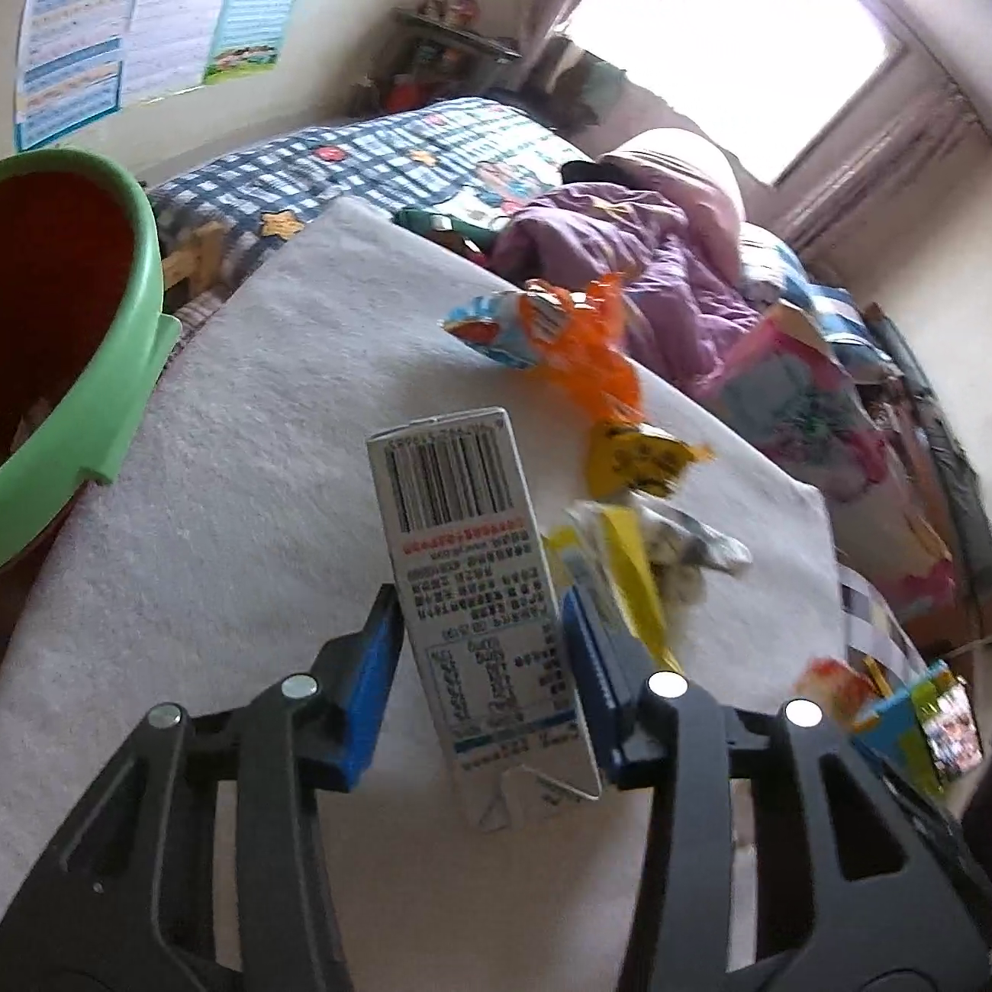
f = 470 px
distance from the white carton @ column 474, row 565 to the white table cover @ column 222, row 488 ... 4.4 inches
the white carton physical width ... 1.4 inches
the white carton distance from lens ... 4.2 inches
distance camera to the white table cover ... 6.3 inches
